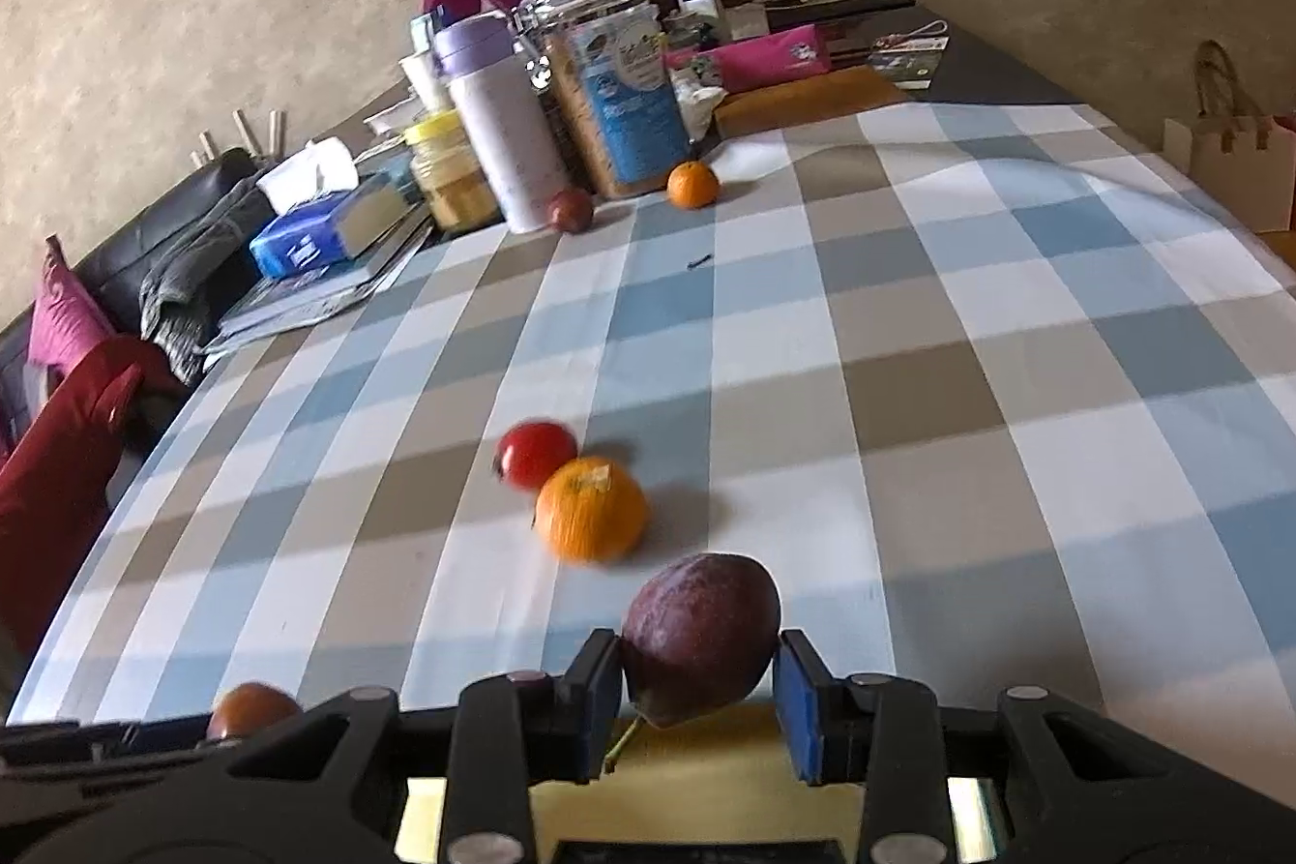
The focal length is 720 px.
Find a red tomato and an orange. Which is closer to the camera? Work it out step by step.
Red tomato: pixel (535, 449), depth ≈ 31.2 cm
Orange: pixel (594, 510), depth ≈ 26.3 cm
Depths: 26.3 < 31.2
Answer: orange
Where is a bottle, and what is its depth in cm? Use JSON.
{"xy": [486, 77], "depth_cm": 48.4}
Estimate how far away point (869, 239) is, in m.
0.413
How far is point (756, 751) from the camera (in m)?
0.203
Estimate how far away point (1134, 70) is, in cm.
133.7
